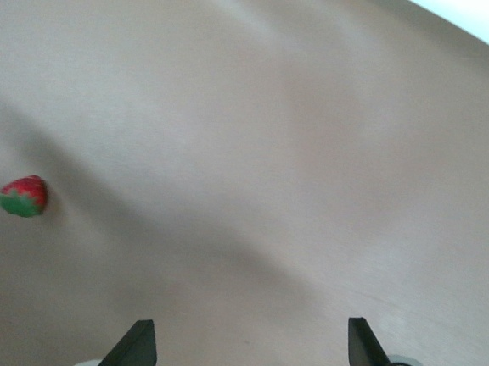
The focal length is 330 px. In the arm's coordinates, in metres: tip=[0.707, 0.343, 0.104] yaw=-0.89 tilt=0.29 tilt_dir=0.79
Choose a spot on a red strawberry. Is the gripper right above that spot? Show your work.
Red strawberry: pixel (23, 198)
Where the gripper would land: (264, 299)
Gap right in the picture ≈ -0.196 m
Gap up in the picture ≈ 0.085 m
Picture right, in the arm's axes = (cos(yaw), sin(yaw)) = (cos(-0.89), sin(-0.89)) = (0.629, -0.777)
Picture up, in the arm's axes = (-sin(yaw), cos(yaw)) = (0.777, 0.629)
Move = gap right · picture right + gap up · picture up = -0.196 · (0.629, -0.777) + 0.085 · (0.777, 0.629) = (-0.057, 0.206) m
New position = tip + move = (0.707, 0.343) + (-0.057, 0.206) = (0.650, 0.549) m
Distance to move = √((-0.057)² + 0.206²) = 0.214 m
Lined up (within 0.02 m)? 0.214 ≥ 0.02, so no
